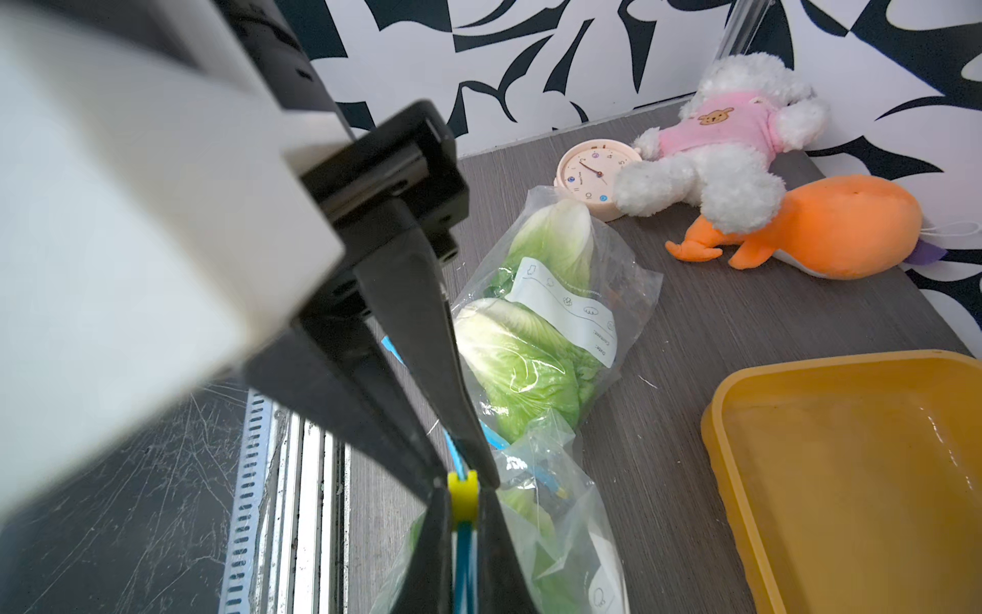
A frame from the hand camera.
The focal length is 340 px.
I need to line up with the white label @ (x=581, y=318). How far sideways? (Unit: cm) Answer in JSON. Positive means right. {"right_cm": 10.8}
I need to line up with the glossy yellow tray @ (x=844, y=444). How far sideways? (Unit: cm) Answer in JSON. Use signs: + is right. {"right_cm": 36.6}
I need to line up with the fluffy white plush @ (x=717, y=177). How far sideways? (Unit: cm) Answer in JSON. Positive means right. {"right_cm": 27.5}
